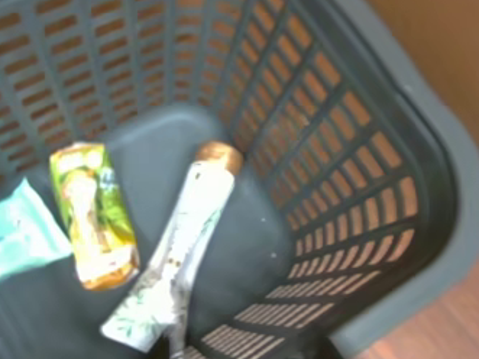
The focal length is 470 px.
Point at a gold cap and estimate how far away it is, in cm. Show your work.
Location: (216, 152)
Edge pixels: (200, 147), (242, 163)
Size in pixels = √((242 − 200)² + (163 − 147)²) = 45 px
Physical size ≈ 4.6 cm
Distance from the camera = focal length × physical size / size in pixels = 470 × 4.6 / 45 = 48.0 cm
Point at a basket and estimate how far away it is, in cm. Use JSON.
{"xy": [154, 36], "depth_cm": 40.1}
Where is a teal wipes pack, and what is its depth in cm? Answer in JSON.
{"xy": [9, 239], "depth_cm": 43.7}
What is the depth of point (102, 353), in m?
0.443
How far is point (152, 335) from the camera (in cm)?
43.8
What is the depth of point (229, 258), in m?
0.492
